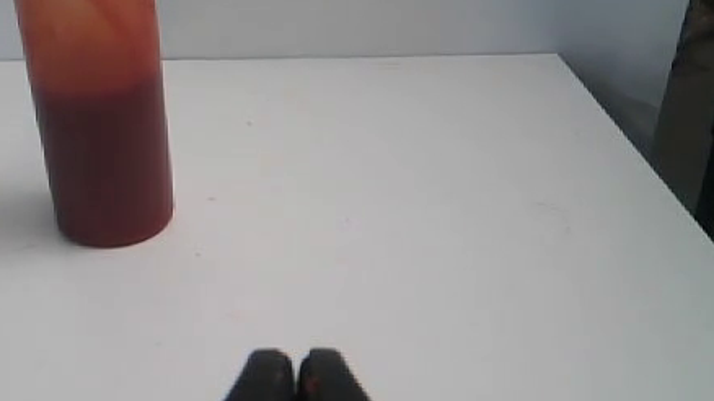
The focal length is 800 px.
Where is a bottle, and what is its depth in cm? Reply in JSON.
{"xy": [96, 111], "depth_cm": 44.3}
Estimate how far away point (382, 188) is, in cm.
52.0
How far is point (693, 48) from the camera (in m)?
2.838
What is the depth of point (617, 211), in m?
0.498
